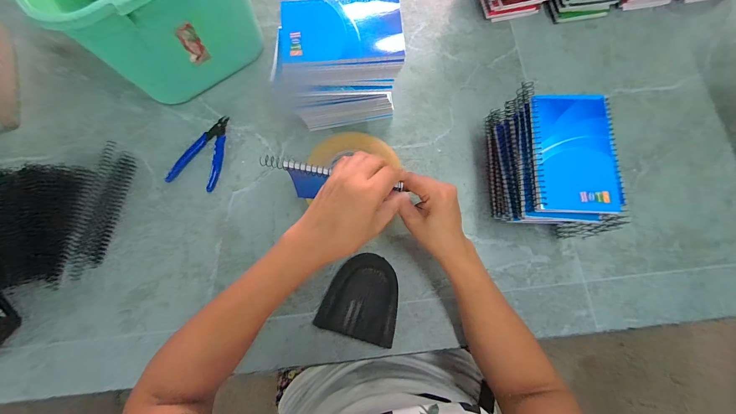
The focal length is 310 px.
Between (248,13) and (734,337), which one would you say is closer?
(248,13)

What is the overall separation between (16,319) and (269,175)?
0.41 metres

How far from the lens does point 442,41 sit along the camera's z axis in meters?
0.52

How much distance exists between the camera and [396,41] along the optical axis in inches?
13.19

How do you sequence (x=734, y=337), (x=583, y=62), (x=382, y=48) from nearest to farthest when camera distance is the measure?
1. (x=382, y=48)
2. (x=583, y=62)
3. (x=734, y=337)

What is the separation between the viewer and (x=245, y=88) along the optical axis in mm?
513

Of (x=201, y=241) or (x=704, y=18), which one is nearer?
(x=201, y=241)

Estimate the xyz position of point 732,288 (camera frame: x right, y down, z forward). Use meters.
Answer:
(0.485, 0.108, 0.416)

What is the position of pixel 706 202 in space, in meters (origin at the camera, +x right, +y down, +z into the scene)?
(0.480, -0.006, 0.444)

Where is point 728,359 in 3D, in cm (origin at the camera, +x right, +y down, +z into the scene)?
(144.2, 61.1, 125.1)

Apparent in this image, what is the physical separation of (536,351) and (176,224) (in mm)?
505

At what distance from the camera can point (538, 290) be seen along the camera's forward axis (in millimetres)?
424

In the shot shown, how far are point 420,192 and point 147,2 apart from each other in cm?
36.0

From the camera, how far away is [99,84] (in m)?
0.52

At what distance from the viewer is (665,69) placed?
49.7 cm

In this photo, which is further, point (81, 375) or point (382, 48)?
point (81, 375)

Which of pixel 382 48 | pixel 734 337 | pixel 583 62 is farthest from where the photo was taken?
pixel 734 337

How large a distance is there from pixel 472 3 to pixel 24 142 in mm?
772

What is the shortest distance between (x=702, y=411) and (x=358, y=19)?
77.96 inches

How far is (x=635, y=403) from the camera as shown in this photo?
1189 millimetres

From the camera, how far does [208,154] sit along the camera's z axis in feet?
1.58

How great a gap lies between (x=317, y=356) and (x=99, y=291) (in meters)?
0.33

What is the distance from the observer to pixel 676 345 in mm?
1299
